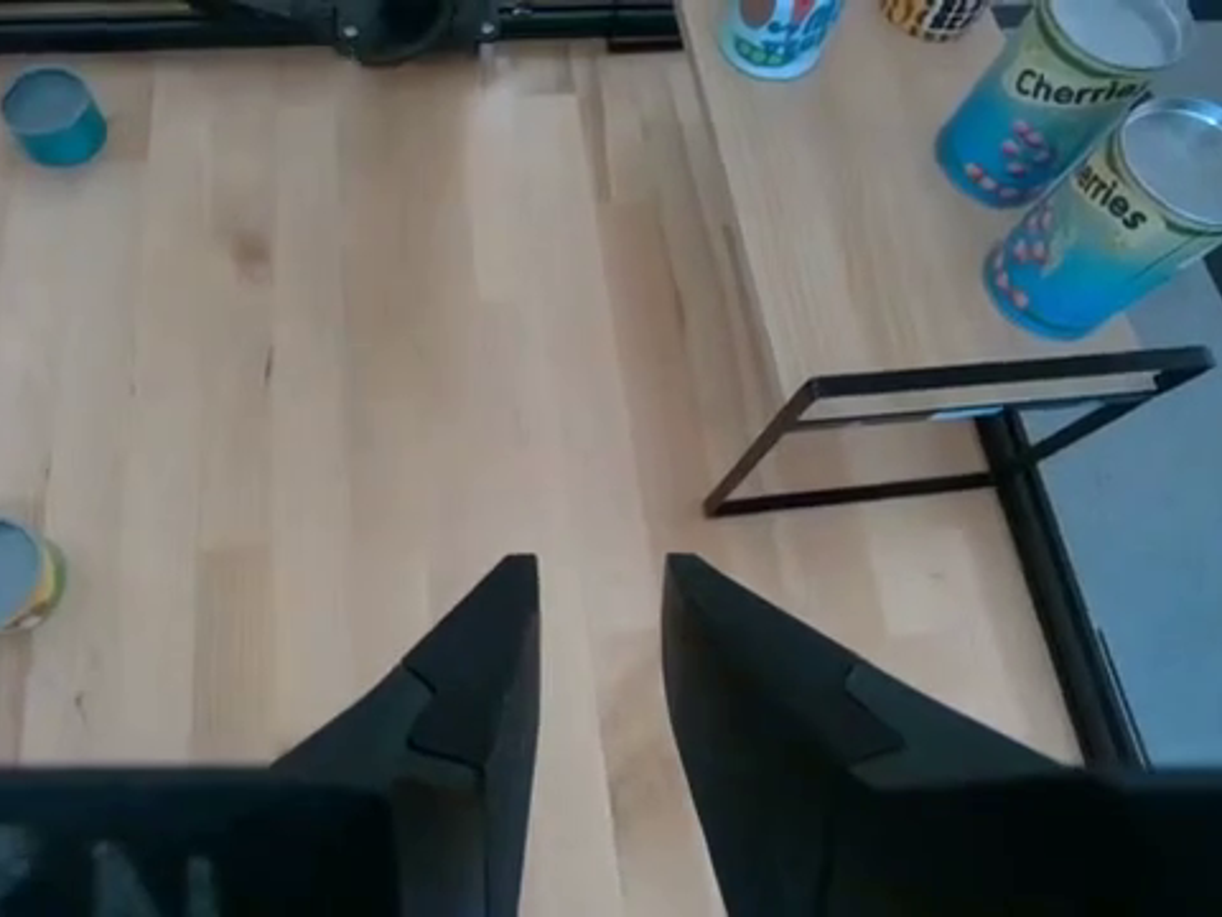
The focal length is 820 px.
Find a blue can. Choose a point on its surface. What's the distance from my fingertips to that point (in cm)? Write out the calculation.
Where the fingertips would meet: at (592, 590), depth ≈ 10.9 cm
Blue can: at (47, 105), depth ≈ 58.1 cm
Forward = object depth - fingertip depth = 58.1 - 10.9 = 47.2 cm
Right of the fingertips ≈ -34.5 cm
Down from the fingertips ≈ -26.6 cm
Straight-line distance = sqrt(forward^2 + right^2 + down^2) = sqrt(47.2^2 + (-34.5)^2 + (-26.6)^2) = 64.2 cm
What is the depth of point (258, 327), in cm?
56.3
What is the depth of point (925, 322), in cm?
42.1
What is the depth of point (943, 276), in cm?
43.3
